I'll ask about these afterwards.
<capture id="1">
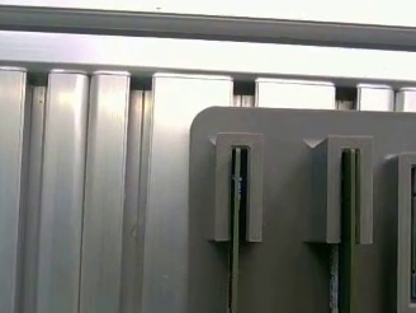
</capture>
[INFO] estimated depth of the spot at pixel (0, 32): 19.8 cm
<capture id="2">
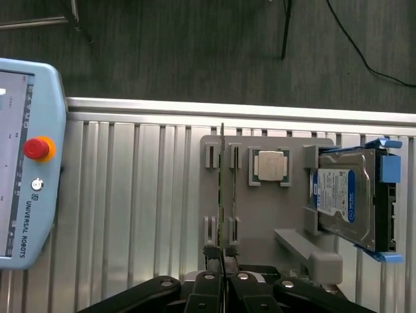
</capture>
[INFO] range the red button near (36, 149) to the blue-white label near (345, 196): 39.5 cm
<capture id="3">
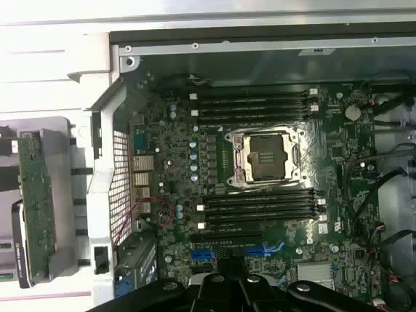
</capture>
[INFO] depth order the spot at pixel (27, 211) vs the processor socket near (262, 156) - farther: the processor socket near (262, 156)
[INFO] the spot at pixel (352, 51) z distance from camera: 22.7 cm
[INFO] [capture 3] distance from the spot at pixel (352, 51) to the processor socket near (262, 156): 16.3 cm
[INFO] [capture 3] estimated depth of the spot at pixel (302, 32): 21.1 cm
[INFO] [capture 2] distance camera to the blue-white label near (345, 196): 29.4 cm
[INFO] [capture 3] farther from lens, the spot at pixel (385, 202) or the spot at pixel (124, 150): the spot at pixel (385, 202)
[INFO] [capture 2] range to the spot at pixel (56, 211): 38.8 cm
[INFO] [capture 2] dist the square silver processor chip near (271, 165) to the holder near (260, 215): 7.9 cm
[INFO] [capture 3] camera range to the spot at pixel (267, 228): 35.9 cm
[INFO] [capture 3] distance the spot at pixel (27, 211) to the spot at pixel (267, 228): 27.0 cm
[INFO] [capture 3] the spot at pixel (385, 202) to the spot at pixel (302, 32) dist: 27.1 cm
